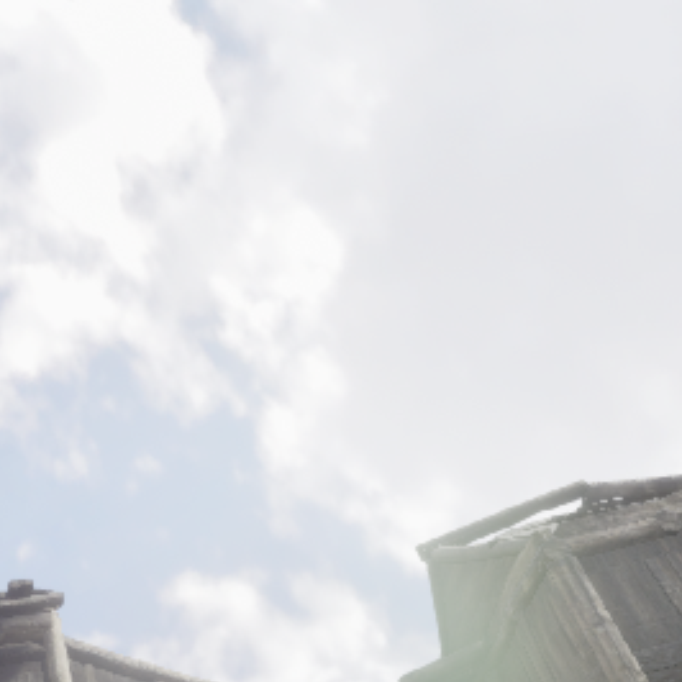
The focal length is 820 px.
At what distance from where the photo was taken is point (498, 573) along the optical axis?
18.0 meters

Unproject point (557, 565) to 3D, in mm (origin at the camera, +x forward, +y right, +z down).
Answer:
(15356, 4023, 4321)

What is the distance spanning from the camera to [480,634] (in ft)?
64.0

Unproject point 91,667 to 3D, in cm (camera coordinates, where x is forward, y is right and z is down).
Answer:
(1847, -598, 785)

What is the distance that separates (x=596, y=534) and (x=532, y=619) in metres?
2.27

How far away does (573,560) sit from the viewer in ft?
50.4

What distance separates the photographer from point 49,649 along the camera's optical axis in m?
16.3

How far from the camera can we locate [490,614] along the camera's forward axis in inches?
740

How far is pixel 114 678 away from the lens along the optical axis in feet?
60.7

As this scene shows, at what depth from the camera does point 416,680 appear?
59.7 feet

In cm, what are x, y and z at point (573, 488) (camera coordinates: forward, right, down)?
(2225, 618, 413)

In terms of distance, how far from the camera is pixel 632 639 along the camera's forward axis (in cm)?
1447

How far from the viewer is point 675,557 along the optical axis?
625 inches
